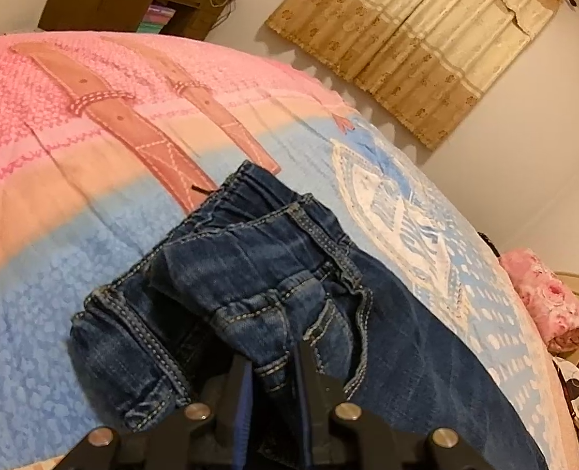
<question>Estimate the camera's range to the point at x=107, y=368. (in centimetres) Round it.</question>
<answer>about 10cm</answer>
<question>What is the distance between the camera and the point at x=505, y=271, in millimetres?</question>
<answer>about 1216mm</answer>
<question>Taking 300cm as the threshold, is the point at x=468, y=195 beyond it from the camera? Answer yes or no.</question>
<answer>no</answer>
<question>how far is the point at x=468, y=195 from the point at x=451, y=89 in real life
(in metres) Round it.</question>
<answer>about 0.81m</answer>
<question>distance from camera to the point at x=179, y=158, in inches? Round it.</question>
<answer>about 9in</answer>
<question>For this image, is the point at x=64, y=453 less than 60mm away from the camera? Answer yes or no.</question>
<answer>no</answer>
